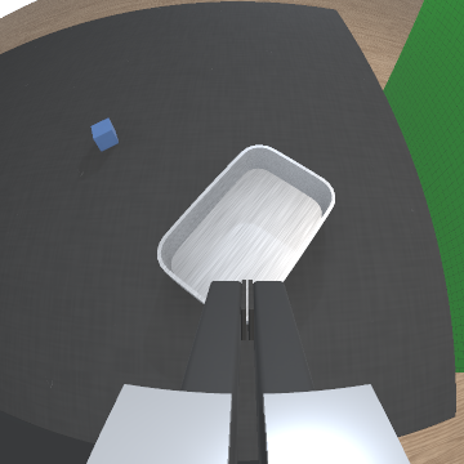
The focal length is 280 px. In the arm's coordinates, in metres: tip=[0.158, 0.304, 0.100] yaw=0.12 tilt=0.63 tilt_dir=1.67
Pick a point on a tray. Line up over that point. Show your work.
Tray: at (246, 223)
Where the gripper would land if lowered straight down: (244, 318)
Gap right in the image ≈ 0.002 m
Gap up in the image ≈ 0.108 m
Image right, in the arm's axes = (cos(yaw), sin(yaw)) = (cos(0.12), sin(0.12)) = (0.993, 0.120)
Image up, in the arm's axes = (-sin(yaw), cos(yaw)) = (-0.120, 0.993)
Move = gap right × image right + gap up × image up = 0.002 × (0.993, 0.120) + 0.108 × (-0.120, 0.993) = (-0.011, 0.107) m
Target = tip + move = (0.158, 0.304) + (-0.011, 0.107) = (0.147, 0.411) m
Distance to move = √((-0.011)² + 0.107²) = 0.108 m
Lined up to begin with (within 0.02 m)? 0.108 ≥ 0.02, so no
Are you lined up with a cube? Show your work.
Cube: at (105, 134)
Where the gripper would land if lowered straight down: (244, 318)
Gap right in the image ≈ -0.195 m
Gap up in the image ≈ 0.229 m
Image right, in the arm's axes = (cos(yaw), sin(yaw)) = (cos(0.12), sin(0.12)) = (0.993, 0.120)
Image up, in the arm's axes = (-sin(yaw), cos(yaw)) = (-0.120, 0.993)
Move = gap right × image right + gap up × image up = -0.195 × (0.993, 0.120) + 0.229 × (-0.120, 0.993) = (-0.221, 0.204) m
Target = tip + move = (0.158, 0.304) + (-0.221, 0.204) = (-0.063, 0.508) m
Distance to move = √((-0.221)² + 0.204²) = 0.301 m
Lined up (within 0.02 m)? 0.301 ≥ 0.02, so no
